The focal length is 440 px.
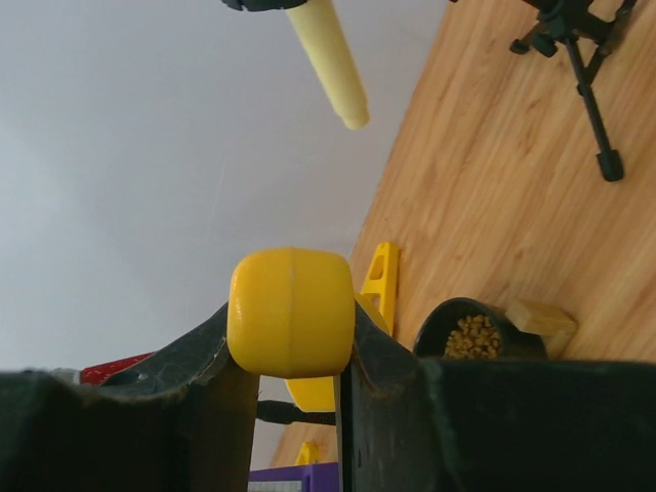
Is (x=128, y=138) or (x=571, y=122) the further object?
(x=128, y=138)

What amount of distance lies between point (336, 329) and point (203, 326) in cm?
3.5

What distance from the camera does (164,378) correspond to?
7.3 cm

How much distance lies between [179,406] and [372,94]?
62.9 centimetres

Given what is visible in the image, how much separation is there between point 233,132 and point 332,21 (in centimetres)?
32.4

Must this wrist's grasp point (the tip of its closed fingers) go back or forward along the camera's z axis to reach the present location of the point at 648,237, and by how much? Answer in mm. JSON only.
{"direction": "forward", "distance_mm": 135}

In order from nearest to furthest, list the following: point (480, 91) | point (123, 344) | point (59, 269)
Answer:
point (480, 91), point (59, 269), point (123, 344)

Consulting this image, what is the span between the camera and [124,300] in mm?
682

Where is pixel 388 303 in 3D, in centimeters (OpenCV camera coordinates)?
(7.5, 7.1, 54.8)

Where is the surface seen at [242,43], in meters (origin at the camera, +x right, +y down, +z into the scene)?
(-0.113, -0.267, 0.572)

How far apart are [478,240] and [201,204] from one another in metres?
0.40

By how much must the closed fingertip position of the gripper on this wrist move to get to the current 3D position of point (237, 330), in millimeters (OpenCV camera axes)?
(-8, 0, -62)

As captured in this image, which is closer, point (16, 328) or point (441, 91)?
point (441, 91)

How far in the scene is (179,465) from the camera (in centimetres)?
6.2

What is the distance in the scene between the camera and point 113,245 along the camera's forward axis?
2.109 feet

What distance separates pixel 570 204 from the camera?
34.5 cm

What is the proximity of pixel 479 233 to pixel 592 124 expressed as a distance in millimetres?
153

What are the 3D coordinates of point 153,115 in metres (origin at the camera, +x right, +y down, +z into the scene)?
(-0.236, -0.176, 0.583)

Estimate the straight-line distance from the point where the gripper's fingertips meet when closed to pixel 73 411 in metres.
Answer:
0.11

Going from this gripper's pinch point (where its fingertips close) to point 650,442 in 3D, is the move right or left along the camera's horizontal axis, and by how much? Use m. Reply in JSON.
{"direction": "right", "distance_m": 0.033}

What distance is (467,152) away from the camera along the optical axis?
0.49 metres

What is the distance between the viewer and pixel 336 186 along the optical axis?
0.68 meters

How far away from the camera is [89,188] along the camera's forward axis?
1.976 ft

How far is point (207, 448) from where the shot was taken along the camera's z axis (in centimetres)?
7.6

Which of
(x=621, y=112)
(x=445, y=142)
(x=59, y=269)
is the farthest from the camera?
(x=59, y=269)

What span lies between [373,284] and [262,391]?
1.181 ft

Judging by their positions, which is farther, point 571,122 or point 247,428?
point 571,122
